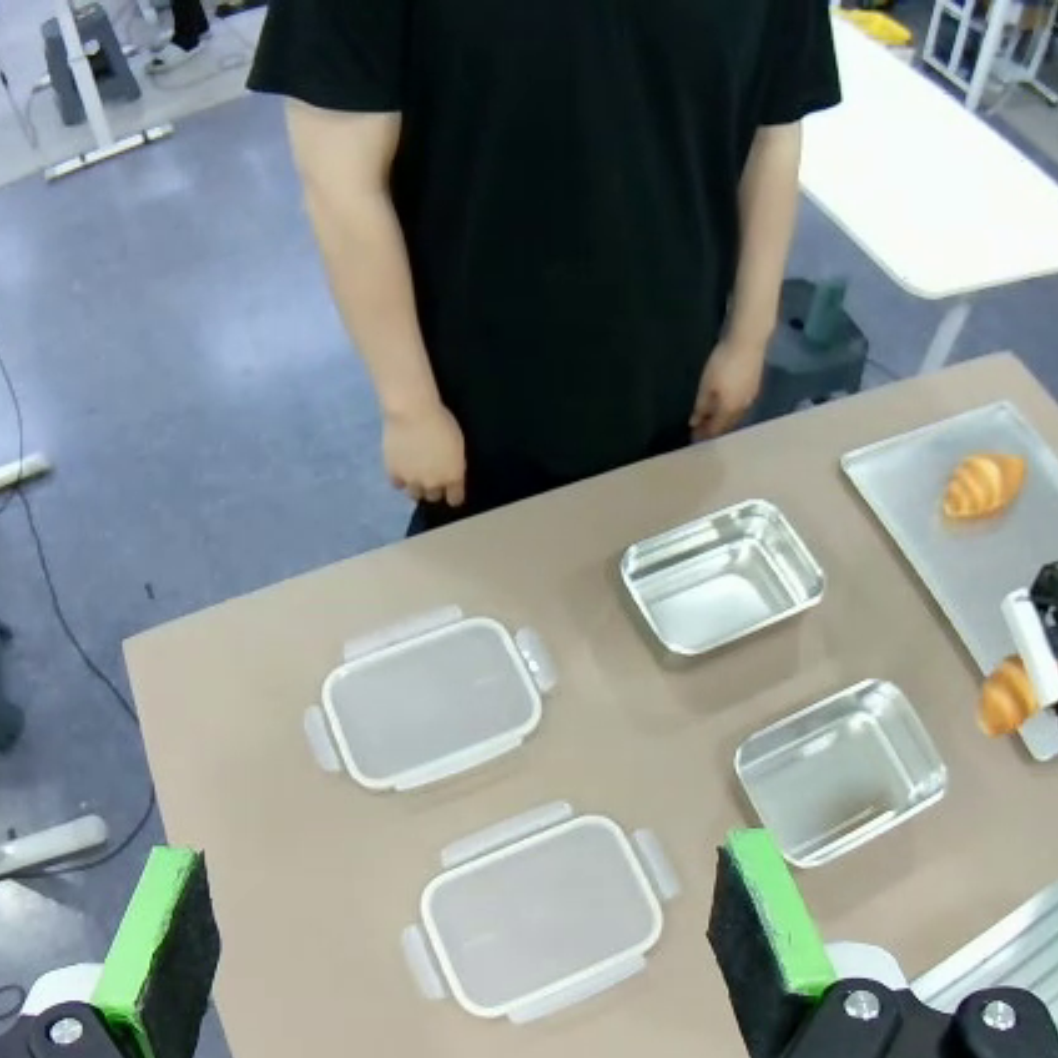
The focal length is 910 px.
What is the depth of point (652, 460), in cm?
97.0
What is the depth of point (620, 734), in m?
0.82
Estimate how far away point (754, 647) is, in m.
0.86
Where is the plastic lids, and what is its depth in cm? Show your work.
Location: (432, 704)
Edges: (332, 745), (527, 661)
Apparent size = sqrt((527 - 332)^2 + (745 - 661)^2) = 212 px
Actual size ≈ 19.7 cm
Depth = focal length * actual size / apparent size = 910 * 19.7 / 212 = 84.6 cm
